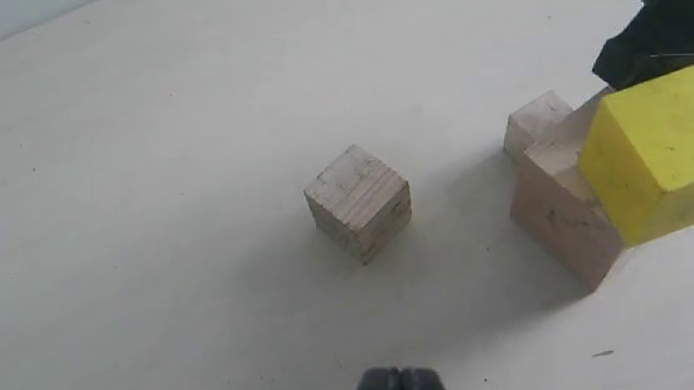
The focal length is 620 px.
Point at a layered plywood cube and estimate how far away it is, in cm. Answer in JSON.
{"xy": [359, 203], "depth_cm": 39.6}
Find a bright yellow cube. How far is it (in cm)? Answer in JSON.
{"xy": [673, 146], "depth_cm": 28.6}
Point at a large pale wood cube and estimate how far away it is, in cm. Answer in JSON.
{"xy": [566, 215], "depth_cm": 37.9}
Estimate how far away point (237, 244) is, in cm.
44.3
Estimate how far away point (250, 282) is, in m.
0.430
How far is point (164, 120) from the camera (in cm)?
49.5
